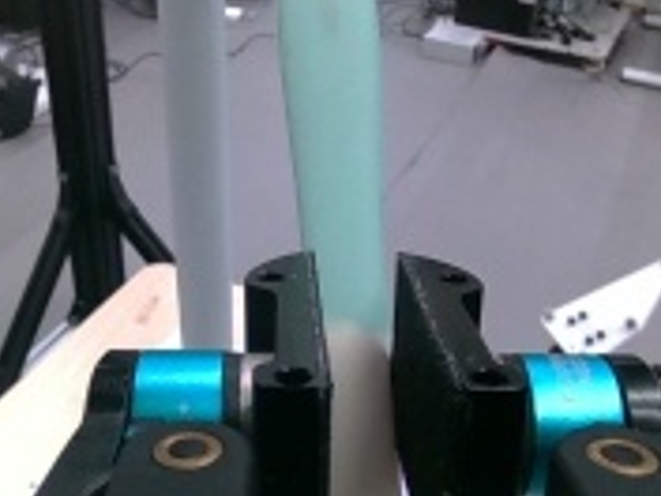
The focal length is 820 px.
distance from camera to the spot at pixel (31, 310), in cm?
150.2 centimetres.
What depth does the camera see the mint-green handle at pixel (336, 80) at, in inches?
5.0 inches.
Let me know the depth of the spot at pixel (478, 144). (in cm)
253.2 centimetres.
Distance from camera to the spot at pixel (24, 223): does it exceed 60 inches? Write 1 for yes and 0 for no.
1
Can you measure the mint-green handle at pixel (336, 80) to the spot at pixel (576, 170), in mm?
2413 millimetres.
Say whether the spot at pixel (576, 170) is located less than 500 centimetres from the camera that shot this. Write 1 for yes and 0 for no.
1
